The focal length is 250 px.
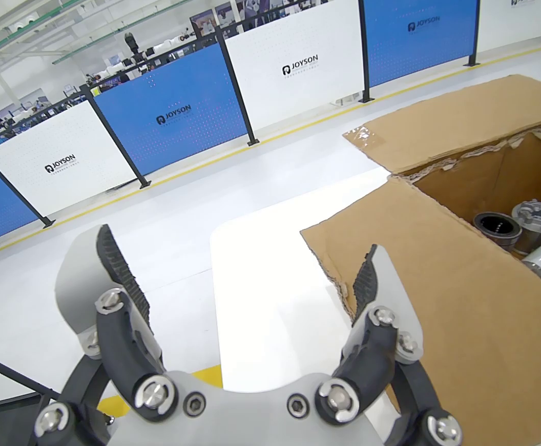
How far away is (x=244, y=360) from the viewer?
0.314m

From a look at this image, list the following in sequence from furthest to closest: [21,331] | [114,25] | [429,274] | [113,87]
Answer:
[114,25] → [113,87] → [21,331] → [429,274]

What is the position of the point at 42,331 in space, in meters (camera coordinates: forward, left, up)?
(1.348, 1.477, -0.700)

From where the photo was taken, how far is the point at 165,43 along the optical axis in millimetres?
4137

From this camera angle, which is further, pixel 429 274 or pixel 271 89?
pixel 271 89

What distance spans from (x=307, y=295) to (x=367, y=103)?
3062 millimetres

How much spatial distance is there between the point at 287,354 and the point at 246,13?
798.0cm

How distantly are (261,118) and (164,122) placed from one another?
3.434 feet

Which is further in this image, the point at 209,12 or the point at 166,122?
the point at 209,12

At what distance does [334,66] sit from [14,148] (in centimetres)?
342.7

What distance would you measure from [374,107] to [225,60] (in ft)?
5.250

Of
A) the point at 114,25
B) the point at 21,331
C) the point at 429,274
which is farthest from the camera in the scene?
the point at 114,25

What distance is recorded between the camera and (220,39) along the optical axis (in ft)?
7.455

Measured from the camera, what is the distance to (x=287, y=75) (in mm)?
2579

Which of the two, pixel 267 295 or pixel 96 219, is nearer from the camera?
pixel 267 295

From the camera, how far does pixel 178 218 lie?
1.981 meters

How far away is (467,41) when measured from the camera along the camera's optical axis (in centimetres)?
281.7

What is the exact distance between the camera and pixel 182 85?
237.7 cm

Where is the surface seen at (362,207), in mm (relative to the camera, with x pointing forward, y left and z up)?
(273, -97, 17)

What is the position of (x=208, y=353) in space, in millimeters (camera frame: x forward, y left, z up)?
(1086, 285, -607)

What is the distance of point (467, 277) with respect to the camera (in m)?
0.174

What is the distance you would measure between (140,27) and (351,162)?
6930 millimetres

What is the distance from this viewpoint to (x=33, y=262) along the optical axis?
2.011 meters
